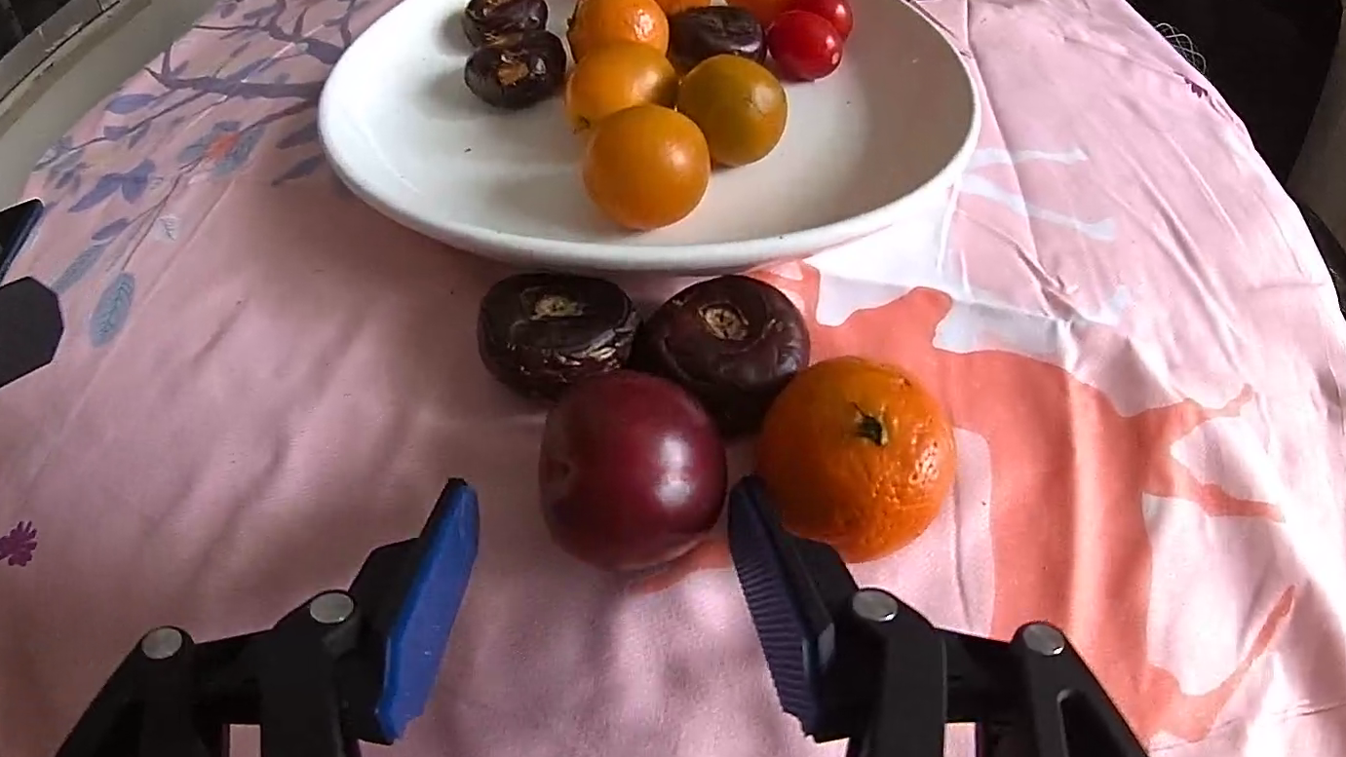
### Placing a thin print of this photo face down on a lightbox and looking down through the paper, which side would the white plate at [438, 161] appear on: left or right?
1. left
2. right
2. right

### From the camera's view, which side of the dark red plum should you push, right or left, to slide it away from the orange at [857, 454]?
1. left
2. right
2. right

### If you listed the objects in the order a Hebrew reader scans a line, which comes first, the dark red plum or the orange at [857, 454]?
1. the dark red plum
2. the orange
2. the orange

